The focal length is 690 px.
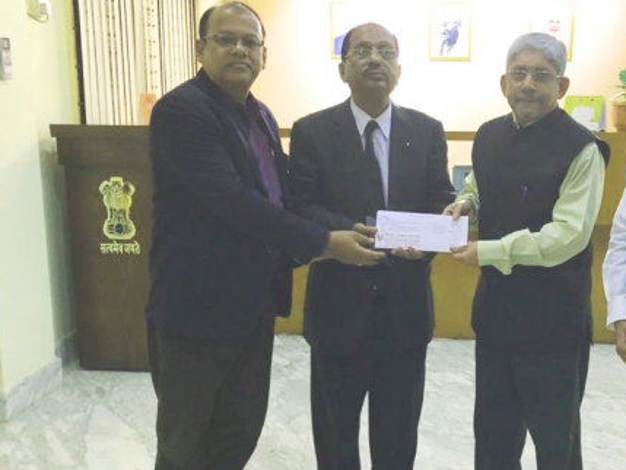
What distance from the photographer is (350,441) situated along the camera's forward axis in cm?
177

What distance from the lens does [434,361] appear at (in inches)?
133

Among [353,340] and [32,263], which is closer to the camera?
[353,340]

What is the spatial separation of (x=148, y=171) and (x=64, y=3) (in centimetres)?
90

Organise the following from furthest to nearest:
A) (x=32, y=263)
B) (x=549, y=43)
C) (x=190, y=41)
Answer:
(x=190, y=41)
(x=32, y=263)
(x=549, y=43)

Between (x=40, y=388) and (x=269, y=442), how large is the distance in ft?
3.60

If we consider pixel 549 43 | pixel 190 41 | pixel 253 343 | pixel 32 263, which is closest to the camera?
pixel 549 43

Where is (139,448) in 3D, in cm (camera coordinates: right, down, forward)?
(-60, 78, 262)

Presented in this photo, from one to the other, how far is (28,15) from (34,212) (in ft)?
2.62

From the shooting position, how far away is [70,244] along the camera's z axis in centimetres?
334

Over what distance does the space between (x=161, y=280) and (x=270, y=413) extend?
1.41m

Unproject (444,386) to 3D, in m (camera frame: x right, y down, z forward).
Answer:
(0.61, 0.69, 3.05)

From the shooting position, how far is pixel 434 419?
271 centimetres

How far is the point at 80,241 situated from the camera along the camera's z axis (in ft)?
10.9

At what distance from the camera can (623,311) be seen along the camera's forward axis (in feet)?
4.33

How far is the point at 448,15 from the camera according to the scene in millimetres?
4994

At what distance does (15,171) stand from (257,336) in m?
1.73

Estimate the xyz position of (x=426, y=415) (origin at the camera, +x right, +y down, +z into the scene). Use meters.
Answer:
(0.48, 0.74, 2.75)

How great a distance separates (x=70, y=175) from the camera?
3.29 meters

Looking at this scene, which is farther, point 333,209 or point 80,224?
point 80,224

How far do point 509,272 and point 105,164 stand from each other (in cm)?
221

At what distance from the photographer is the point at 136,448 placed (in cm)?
262

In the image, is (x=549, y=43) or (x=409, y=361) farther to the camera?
(x=409, y=361)
